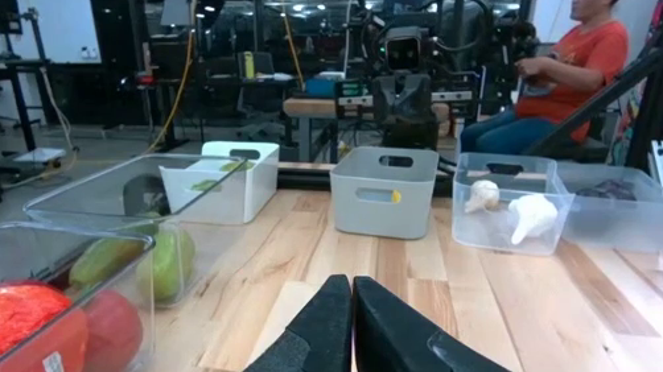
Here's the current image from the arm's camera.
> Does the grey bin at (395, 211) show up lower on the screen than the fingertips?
no
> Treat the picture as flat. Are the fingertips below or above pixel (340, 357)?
above
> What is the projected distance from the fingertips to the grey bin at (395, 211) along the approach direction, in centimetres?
about 41.3 centimetres
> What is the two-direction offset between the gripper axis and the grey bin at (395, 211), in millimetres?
95 millimetres right; 114 millimetres down
